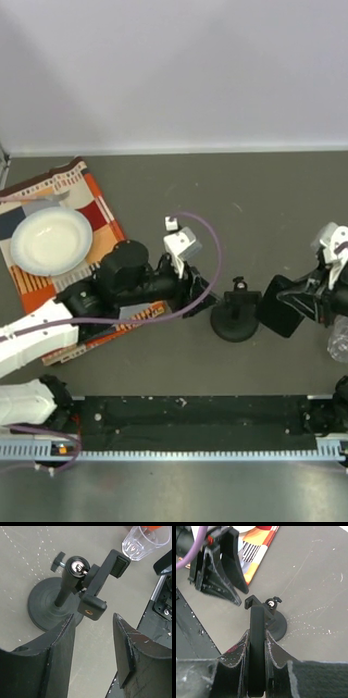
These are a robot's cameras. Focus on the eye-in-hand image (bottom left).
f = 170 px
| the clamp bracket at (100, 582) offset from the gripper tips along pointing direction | 2.9 cm |
